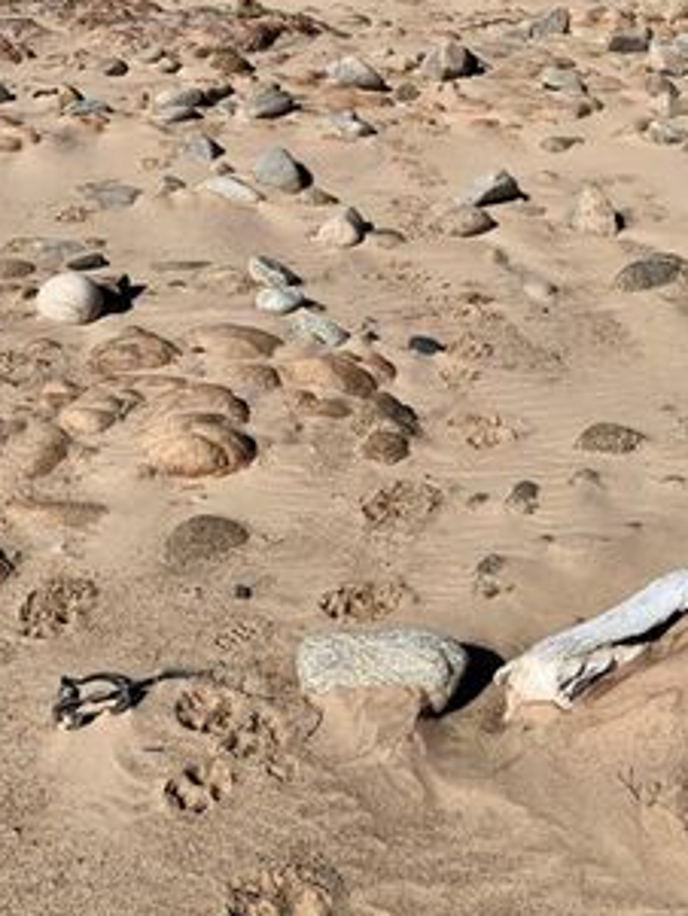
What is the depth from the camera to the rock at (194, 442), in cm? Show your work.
Edges: (145, 447), (256, 447)
True size across the view ≈ 35.9 cm
Apparent size = 256 - 145 = 111 px
Focal length ≈ 1250 px
Distance = focal length * true size / apparent size = 1250 * 35.9 / 111 = 404.3 cm
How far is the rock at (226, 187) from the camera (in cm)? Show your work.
Edges: (204, 179), (260, 200)
True size across the view ≈ 30.9 cm
Apparent size = sqrt((260 - 204)^2 + (200 - 179)^2) = 60 px
Distance = focal length * true size / apparent size = 1250 * 30.9 / 60 = 643.8 cm
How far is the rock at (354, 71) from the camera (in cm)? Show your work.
Edges: (327, 72), (387, 82)
True size across the view ≈ 40.7 cm
Apparent size = sqrt((387 - 327)^2 + (82 - 72)^2) = 61 px
Distance = focal length * true size / apparent size = 1250 * 40.7 / 61 = 834.0 cm
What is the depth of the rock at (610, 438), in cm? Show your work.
Edges: (579, 435), (643, 442)
True size across the view ≈ 22.0 cm
Apparent size = sqrt((643 - 579)^2 + (442 - 435)^2) = 64 px
Distance = focal length * true size / apparent size = 1250 * 22.0 / 64 = 429.7 cm
